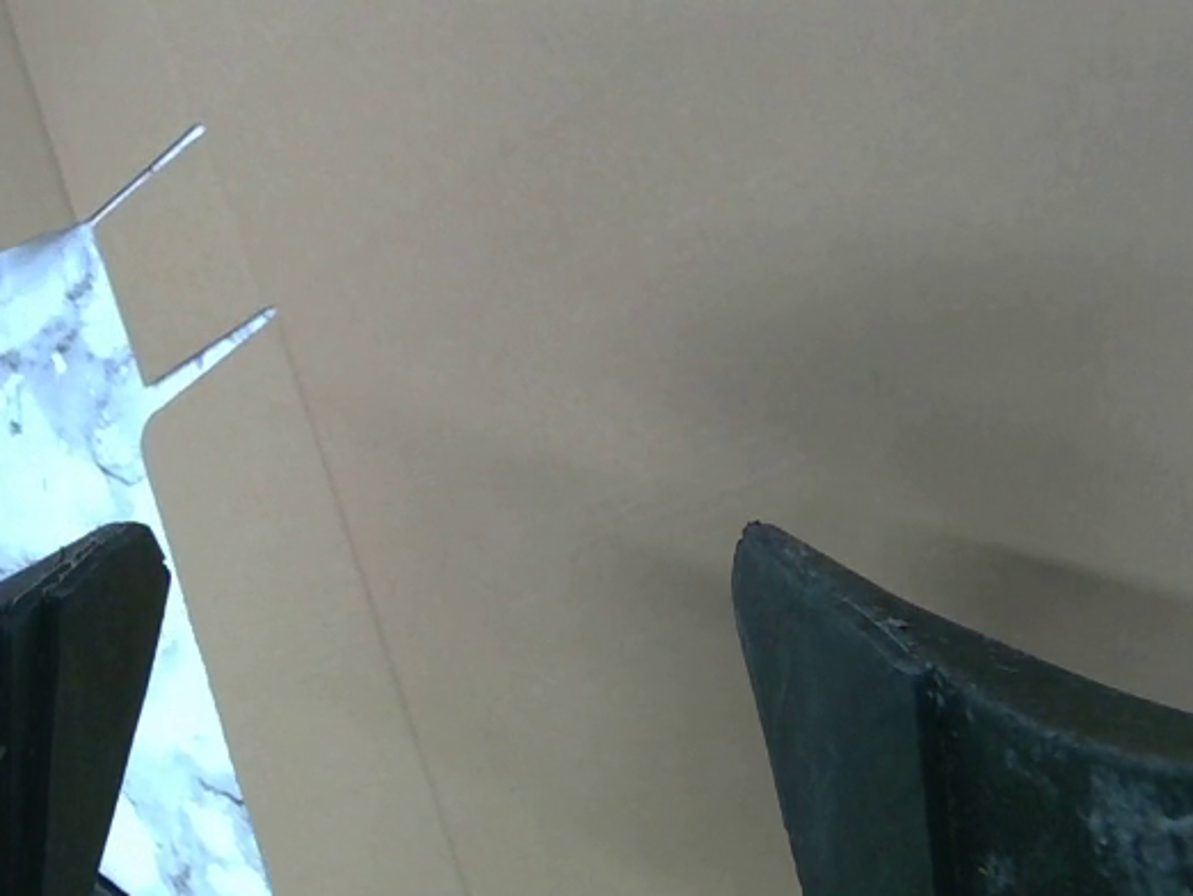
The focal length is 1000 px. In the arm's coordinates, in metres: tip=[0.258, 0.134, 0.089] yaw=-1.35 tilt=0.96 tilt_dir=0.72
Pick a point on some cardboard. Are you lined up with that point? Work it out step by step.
Cardboard: at (839, 200)
Going straight down, the gripper lands at: (660, 482)
Error right in the image ~ 0.037 m
Error up in the image ~ 0.056 m
Image right, in the arm's axes = (cos(yaw), sin(yaw)) = (cos(-1.35), sin(-1.35)) = (0.219, -0.976)
Image up, in the arm's axes = (-sin(yaw), cos(yaw)) = (0.976, 0.219)
Move = error right * image right + error up * image up = 0.037 * (0.219, -0.976) + 0.056 * (0.976, 0.219) = (0.063, -0.024) m
Goal = tip + move = (0.258, 0.134) + (0.063, -0.024) = (0.321, 0.110) m
Length of the move = sqrt(0.063**2 + (-0.024)**2) = 0.067 m
Lined up (within 0.02 m)? 0.067 >= 0.02, so no
